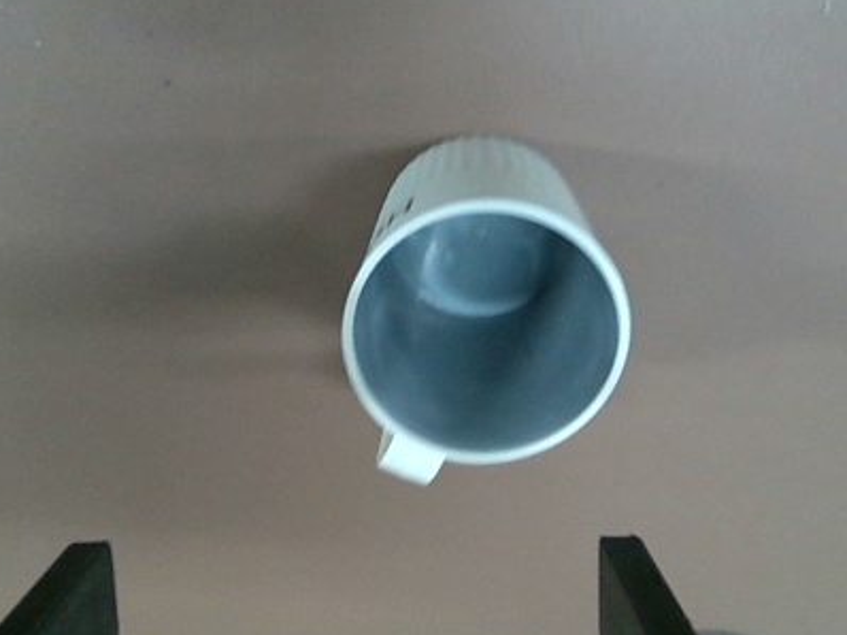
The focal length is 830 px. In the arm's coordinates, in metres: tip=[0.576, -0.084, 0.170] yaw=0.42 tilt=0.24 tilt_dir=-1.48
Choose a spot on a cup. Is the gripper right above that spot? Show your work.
Cup: at (486, 335)
Going straight down, the gripper lands at: (416, 249)
Gap right in the picture ~ 0.028 m
Gap up in the picture ~ -0.031 m
Picture right, in the arm's axes = (cos(yaw), sin(yaw)) = (cos(0.42), sin(0.42)) = (0.913, 0.408)
Picture up, in the arm's axes = (-sin(yaw), cos(yaw)) = (-0.408, 0.913)
Move = gap right * picture right + gap up * picture up = 0.028 * (0.913, 0.408) + (-0.031) * (-0.408, 0.913) = (0.038, -0.017) m
Goal = tip + move = (0.576, -0.084) + (0.038, -0.017) = (0.614, -0.101) m
Length of the move = sqrt(0.038**2 + (-0.017)**2) = 0.042 m
Lined up (within 0.02 m)? 0.042 >= 0.02, so no
